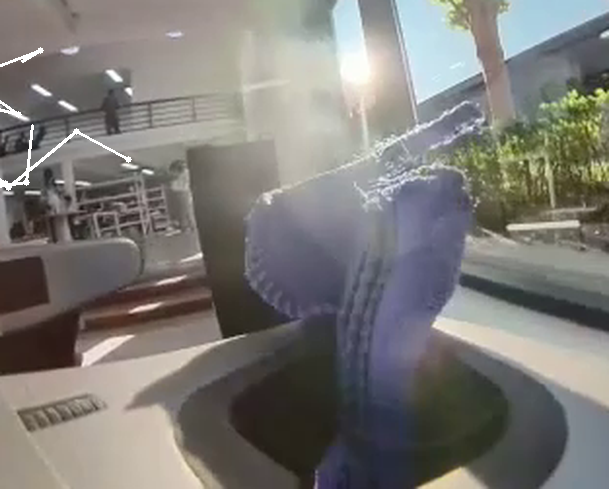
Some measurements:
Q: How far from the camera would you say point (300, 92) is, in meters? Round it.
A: 1.9 metres.
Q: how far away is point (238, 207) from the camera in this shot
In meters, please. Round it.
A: 1.4 metres.
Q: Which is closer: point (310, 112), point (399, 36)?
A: Point (399, 36).
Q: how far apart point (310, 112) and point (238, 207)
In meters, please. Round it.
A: 1.0 metres.
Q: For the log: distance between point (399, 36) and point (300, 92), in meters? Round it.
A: 1.0 metres.
